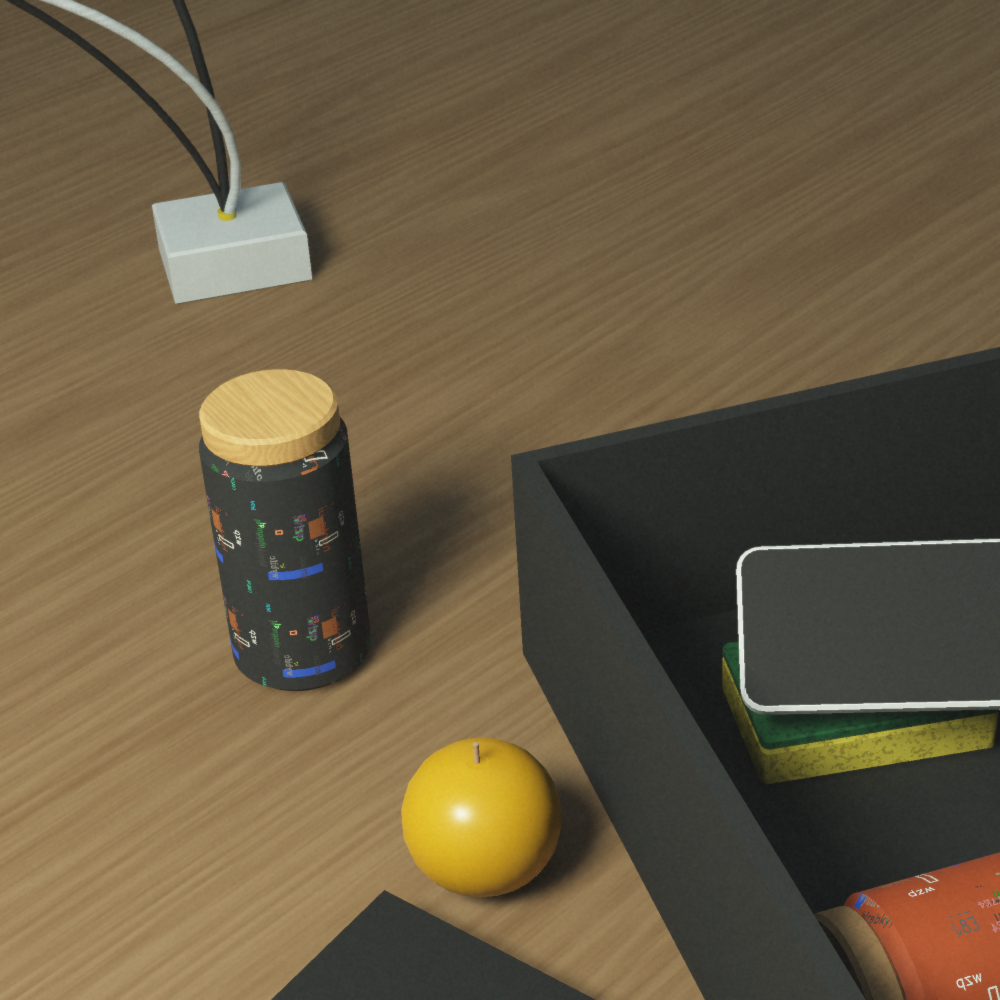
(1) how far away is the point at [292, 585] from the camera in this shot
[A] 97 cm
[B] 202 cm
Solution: [A]
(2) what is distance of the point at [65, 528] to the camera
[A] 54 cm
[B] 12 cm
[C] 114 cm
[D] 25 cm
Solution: [C]
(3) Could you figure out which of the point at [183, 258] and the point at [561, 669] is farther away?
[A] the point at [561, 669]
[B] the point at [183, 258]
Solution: [B]
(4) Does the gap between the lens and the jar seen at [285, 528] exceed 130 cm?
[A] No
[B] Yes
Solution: [A]
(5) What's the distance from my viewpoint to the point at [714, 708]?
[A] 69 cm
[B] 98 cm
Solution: [B]
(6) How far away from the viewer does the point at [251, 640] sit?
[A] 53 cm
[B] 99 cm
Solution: [B]
